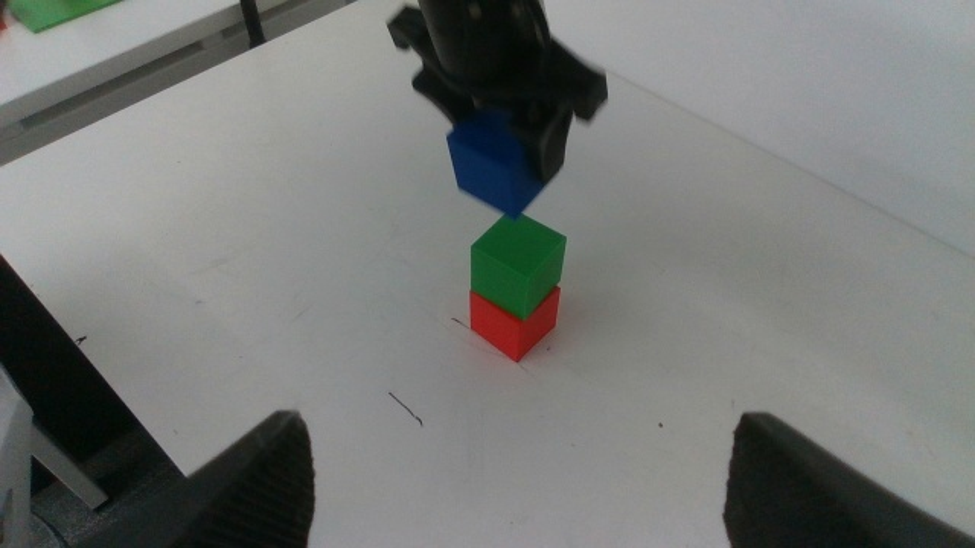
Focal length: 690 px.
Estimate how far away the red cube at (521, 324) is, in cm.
55.5
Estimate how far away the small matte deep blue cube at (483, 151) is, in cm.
41.0
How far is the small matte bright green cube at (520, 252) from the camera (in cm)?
51.6
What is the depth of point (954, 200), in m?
0.62
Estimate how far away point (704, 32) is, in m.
0.70
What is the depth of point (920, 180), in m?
0.63
